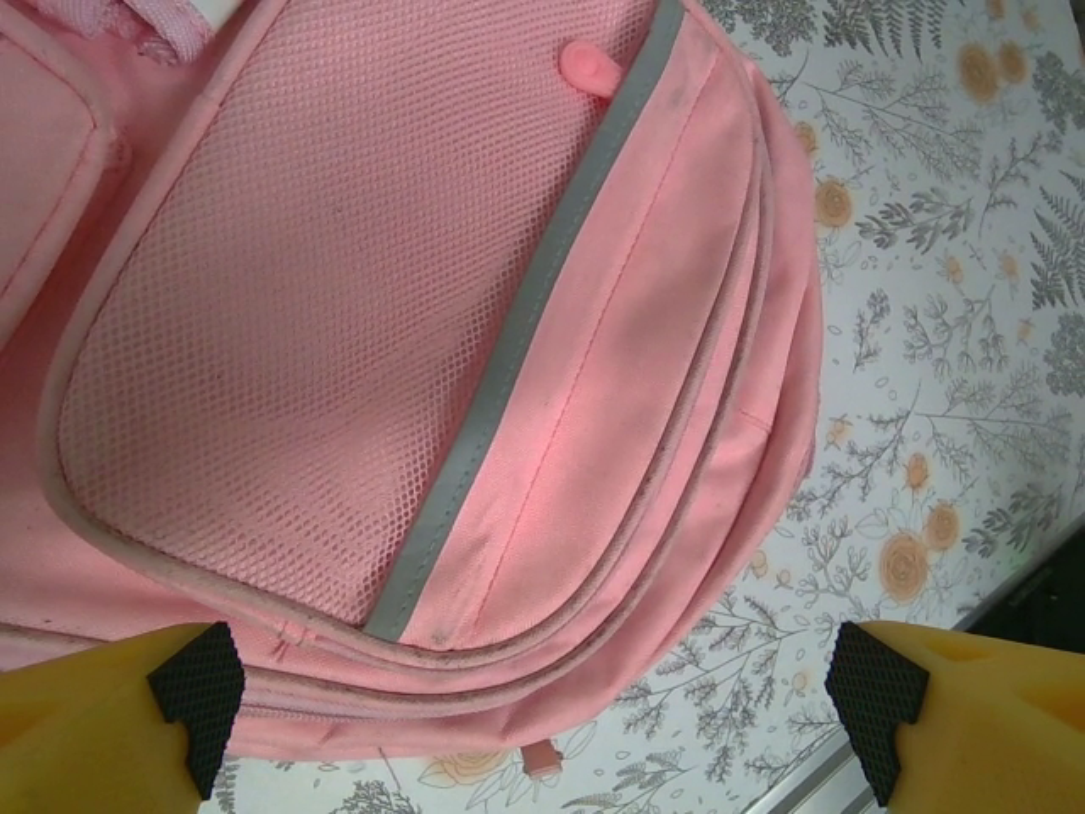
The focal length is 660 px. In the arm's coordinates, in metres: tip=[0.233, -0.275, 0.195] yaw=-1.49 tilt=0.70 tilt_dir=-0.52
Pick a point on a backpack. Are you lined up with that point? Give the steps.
Backpack: pixel (412, 356)
Spot straight below the gripper: (421, 577)
Gap right in the picture ≈ -0.001 m
Gap up in the picture ≈ 0.057 m
Picture right, in the arm's axes = (cos(yaw), sin(yaw)) = (cos(-1.49), sin(-1.49)) = (0.081, -0.997)
Picture up, in the arm's axes = (-sin(yaw), cos(yaw)) = (0.997, 0.081)
Move = gap right × picture right + gap up × picture up = -0.001 × (0.081, -0.997) + 0.057 × (0.997, 0.081) = (0.057, 0.006) m
Goal = tip + move = (0.233, -0.275) + (0.057, 0.006) = (0.290, -0.269) m
Length of the move = √(0.057² + 0.006²) = 0.057 m
Lined up (within 0.02 m)? 0.057 ≥ 0.02, so no
